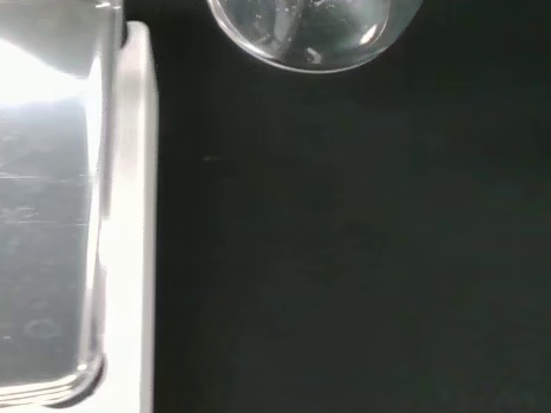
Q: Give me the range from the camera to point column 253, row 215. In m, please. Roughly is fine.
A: approximately 0.31 m
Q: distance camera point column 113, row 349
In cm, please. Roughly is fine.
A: approximately 22 cm
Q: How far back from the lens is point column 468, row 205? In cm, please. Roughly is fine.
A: approximately 32 cm
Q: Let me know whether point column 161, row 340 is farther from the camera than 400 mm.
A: no
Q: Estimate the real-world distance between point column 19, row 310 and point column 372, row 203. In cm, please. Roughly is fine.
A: approximately 16 cm
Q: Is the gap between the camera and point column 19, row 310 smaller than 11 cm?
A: no
